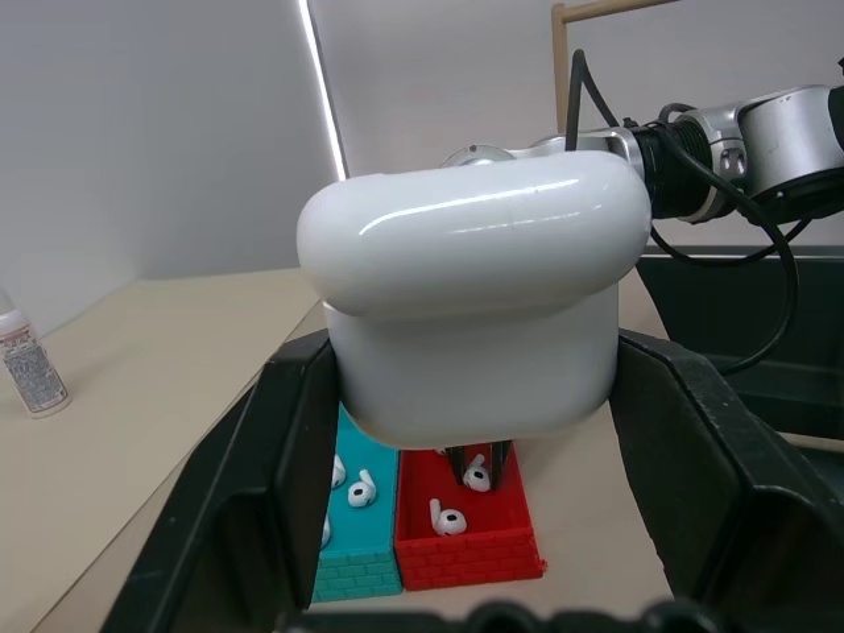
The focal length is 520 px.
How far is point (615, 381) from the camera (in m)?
0.10
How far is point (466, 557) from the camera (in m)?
0.26
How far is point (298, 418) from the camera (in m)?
0.07
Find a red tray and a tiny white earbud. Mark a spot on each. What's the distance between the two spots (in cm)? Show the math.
Red tray: pixel (496, 550), depth: about 25.5 cm
Tiny white earbud: pixel (361, 493), depth: about 32.4 cm
Offset across the image: about 7.4 cm
Depth offset = 32.4 - 25.5 = 6.9 cm
Distance = sqrt(offset across the image^2 + depth offset^2) = sqrt(7.4^2 + 6.9^2) = 10.1 cm
